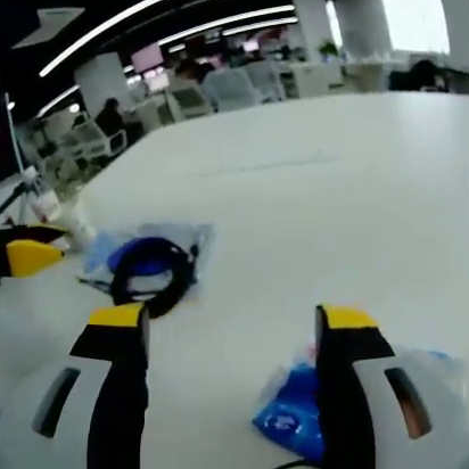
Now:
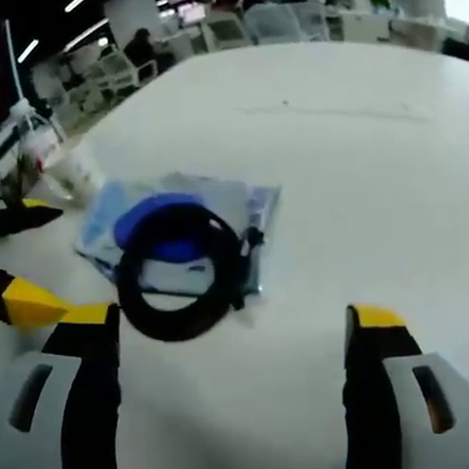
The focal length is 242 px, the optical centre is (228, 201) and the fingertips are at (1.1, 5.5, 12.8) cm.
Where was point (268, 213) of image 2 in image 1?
[205, 238]
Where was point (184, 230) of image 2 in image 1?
[154, 255]
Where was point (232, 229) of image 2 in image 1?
[184, 250]
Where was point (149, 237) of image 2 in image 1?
[131, 263]
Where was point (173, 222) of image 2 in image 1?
[146, 251]
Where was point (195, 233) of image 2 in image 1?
[161, 256]
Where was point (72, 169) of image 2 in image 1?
[72, 222]
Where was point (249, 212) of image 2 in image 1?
[195, 239]
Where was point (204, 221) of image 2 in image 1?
[167, 248]
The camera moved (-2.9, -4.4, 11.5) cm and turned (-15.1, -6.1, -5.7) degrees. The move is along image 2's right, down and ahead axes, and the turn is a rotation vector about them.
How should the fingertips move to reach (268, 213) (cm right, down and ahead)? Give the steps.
Match in image 1: (205, 238)
Lens distortion: small
Corrected for the turn = (205, 238) rotated by (15.1, 6.1, 5.7) degrees = (231, 173)
Parallax in y = 173 - 213 = -40 px
Pixels from centre = 173 - 201 = -28 px
Depth = (focal length * move down - pixels from centre * move ahead) / parallax = (242 * (-4.4) - (-28) * 11.5) / (-40) = (-1064.8 - (-322)) / (-40) = -742.8 / (-40) = 18.6 cm
Right of the camera = (x - centre x) * depth / focal length = (268 - 228) * 18.6 / 242 = 3.1 cm
Down from the camera = (y - centre y) * depth / focal length = (213 - 201) * 18.6 / 242 = 0.9 cm
From the fingertips = (right, down, depth) - fingertips = (3.1, 0.9, 18.6) - (1.1, 5.5, 12.8) = (2.0, -4.6, 5.8) cm
Would the fingertips close on that exact spot? no
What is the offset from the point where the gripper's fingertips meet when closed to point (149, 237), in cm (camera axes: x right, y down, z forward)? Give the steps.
Match in image 1: (131, 263)
Lens distortion: too large to triangulate
Estimated depth: about 19.9 cm
Right of the camera: about -6.8 cm
Down from the camera: about 3.1 cm
From the fingertips = (right, down, depth) - fingertips = (-6.8, 3.1, 19.9) - (1.1, 5.5, 12.8) = (-7.9, -2.4, 7.1) cm
Would the fingertips close on that exact spot? no
